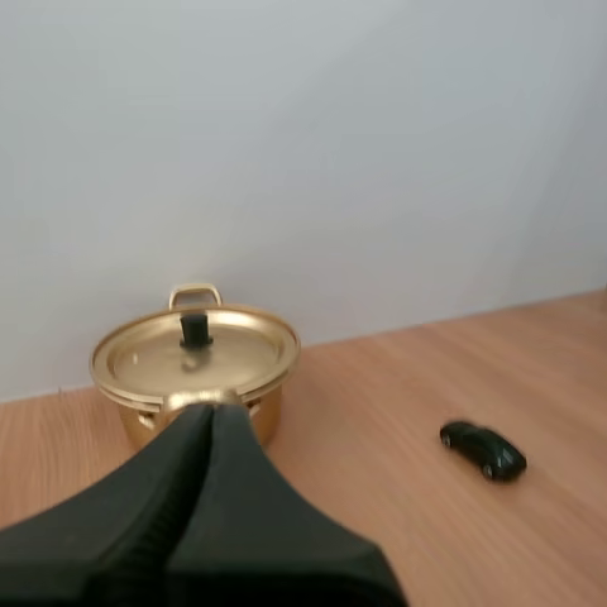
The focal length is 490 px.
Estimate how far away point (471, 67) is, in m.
0.513
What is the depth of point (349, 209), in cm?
52.4
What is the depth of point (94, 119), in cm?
41.2
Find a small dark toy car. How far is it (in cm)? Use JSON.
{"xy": [483, 450], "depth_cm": 35.5}
